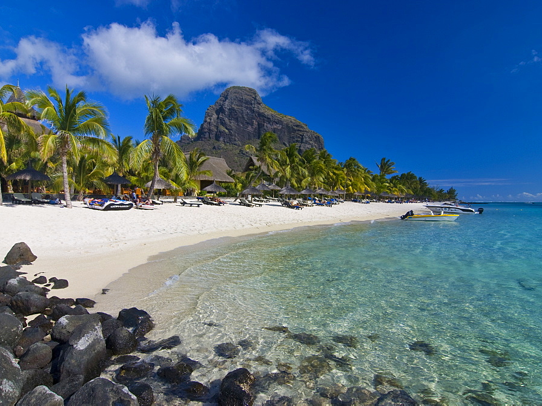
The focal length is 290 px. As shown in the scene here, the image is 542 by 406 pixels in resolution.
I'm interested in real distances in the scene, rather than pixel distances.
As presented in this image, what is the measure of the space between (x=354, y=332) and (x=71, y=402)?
355cm

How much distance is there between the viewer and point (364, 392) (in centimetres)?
304

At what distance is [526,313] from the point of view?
5.49m

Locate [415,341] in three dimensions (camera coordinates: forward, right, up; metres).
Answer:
(4.20, 2.06, -1.99)

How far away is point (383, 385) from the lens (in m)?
3.19

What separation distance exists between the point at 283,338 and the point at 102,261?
534cm

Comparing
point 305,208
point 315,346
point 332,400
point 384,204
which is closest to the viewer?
point 332,400

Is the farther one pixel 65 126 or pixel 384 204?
pixel 384 204

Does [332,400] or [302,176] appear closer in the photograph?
[332,400]

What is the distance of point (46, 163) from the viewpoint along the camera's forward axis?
21.1 metres

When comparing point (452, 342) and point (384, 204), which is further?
point (384, 204)

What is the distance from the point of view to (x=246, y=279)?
6772 mm

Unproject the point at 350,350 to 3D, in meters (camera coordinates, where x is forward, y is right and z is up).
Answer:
(3.87, 1.05, -1.95)

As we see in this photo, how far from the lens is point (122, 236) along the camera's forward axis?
32.5ft

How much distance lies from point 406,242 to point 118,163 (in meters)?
21.8

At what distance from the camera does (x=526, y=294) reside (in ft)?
21.6

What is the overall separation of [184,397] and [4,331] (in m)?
2.27

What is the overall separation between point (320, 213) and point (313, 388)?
23984 millimetres

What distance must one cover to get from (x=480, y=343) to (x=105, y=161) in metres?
25.0

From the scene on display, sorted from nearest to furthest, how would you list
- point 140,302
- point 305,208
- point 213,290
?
1. point 140,302
2. point 213,290
3. point 305,208

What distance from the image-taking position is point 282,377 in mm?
3182

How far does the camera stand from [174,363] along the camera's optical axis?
3.27 meters

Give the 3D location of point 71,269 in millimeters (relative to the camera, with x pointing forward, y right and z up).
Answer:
(6247, -4385, -1466)
